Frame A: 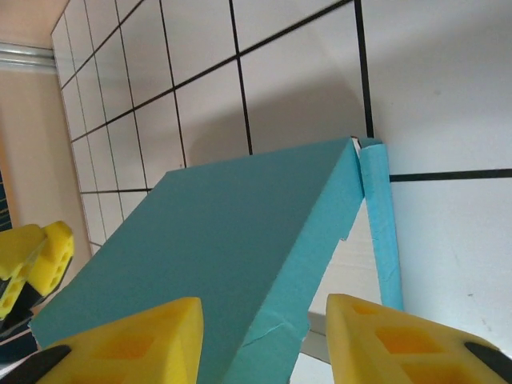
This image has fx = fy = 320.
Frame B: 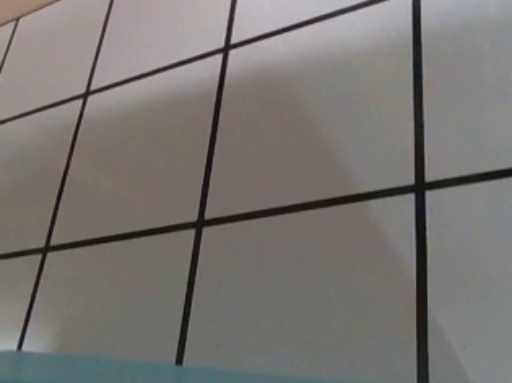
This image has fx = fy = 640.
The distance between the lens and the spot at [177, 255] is 28.5 centimeters.
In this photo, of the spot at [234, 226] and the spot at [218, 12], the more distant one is the spot at [218, 12].
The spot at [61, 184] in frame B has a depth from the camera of 35.5 centimeters.
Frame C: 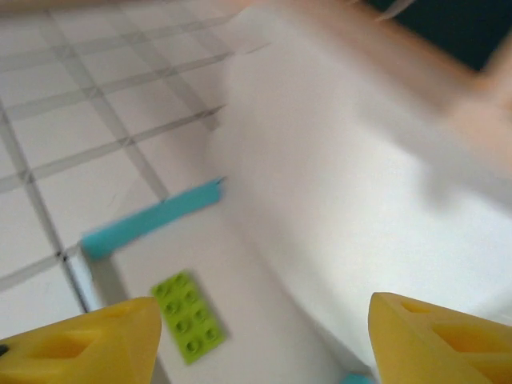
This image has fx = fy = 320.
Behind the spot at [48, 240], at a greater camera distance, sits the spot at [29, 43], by 16.5 centimeters.
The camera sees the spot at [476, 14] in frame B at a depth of 26.1 centimeters.
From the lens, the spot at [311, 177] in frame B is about 26.6 centimeters away.
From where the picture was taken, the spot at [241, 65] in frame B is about 32.1 centimeters away.
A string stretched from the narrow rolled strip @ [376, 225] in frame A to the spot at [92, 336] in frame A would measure 13.7 centimeters.
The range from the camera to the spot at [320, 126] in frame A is 20.0 centimeters.
